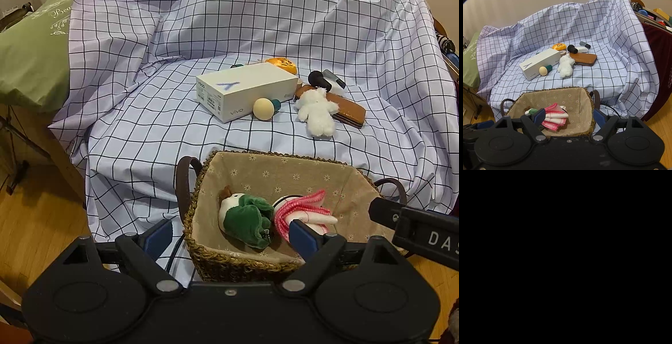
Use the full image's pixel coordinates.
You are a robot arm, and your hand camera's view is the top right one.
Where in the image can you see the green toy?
[532, 111]

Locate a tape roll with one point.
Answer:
(562, 52)

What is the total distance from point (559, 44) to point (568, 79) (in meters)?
0.26

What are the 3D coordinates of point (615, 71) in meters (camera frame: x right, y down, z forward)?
(0.168, -0.055, 0.335)

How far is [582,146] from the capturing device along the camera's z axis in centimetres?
4.9

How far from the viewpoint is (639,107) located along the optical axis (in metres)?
0.29

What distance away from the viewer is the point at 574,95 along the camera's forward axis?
31.7cm

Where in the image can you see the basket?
[592, 125]

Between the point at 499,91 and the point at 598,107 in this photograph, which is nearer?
the point at 598,107

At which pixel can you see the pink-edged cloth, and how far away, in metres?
(557,119), 0.257 metres

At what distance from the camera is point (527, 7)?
450 mm

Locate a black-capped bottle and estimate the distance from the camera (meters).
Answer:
[572, 49], 0.425 meters

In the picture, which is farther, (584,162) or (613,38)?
(613,38)

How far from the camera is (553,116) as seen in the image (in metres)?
0.25

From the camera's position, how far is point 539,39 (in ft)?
1.87

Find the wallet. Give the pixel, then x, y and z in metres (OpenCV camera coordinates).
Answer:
[584, 58], at (0.061, -0.116, 0.397)

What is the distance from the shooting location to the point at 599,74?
33.4cm

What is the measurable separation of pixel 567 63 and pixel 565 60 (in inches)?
0.97

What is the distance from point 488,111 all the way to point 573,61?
1.51 metres

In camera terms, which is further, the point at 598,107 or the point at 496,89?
the point at 496,89

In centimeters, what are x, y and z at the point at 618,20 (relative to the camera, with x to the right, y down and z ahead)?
(23.9, -32.5, 35.8)

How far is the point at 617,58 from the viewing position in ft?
1.20

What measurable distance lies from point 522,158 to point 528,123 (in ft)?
0.13
